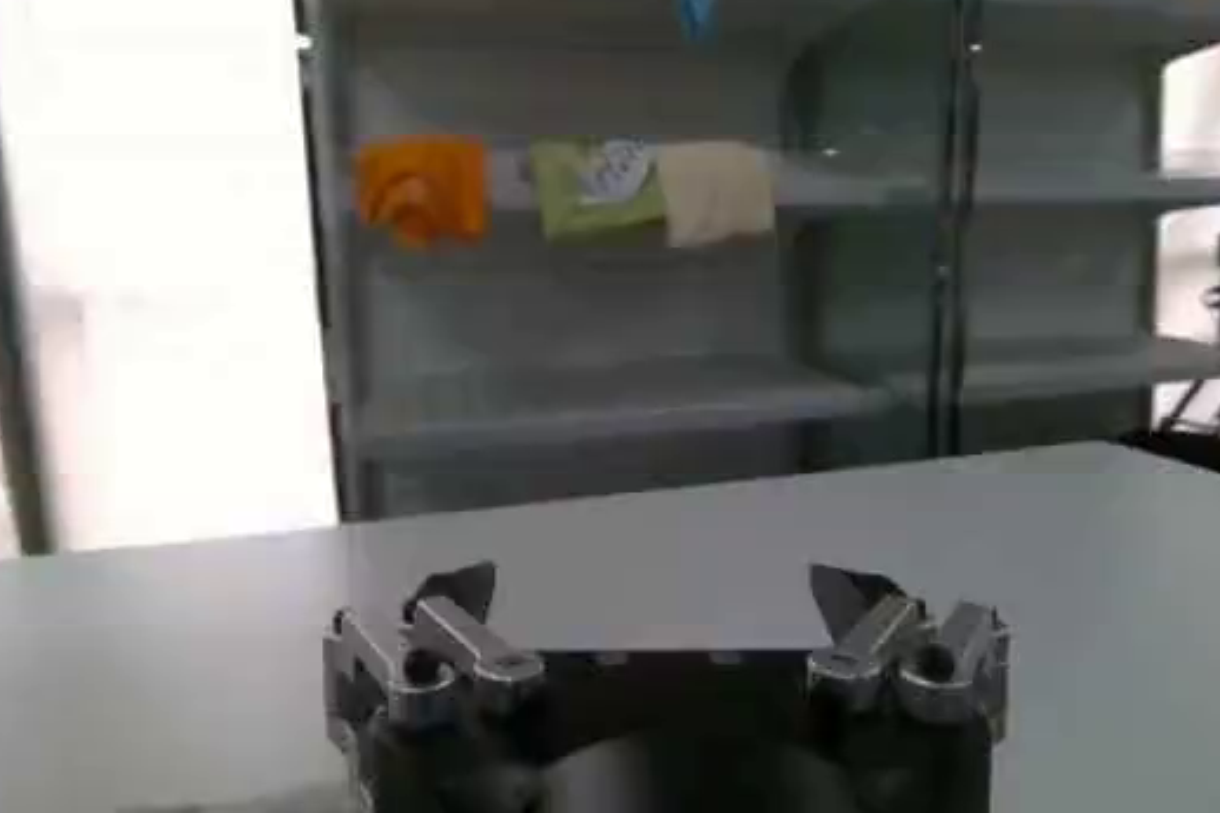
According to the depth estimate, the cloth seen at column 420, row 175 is 1099 millimeters from the camera.
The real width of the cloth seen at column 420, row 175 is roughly 182 millimeters.
